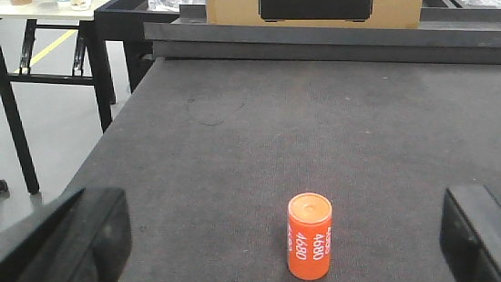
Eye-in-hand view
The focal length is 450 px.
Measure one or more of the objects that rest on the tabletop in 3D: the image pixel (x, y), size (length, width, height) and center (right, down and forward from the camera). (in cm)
orange cylindrical bottle: [309, 214], [4.3, 4.0, 7.6], [6.1, 10.1, 48.4] cm

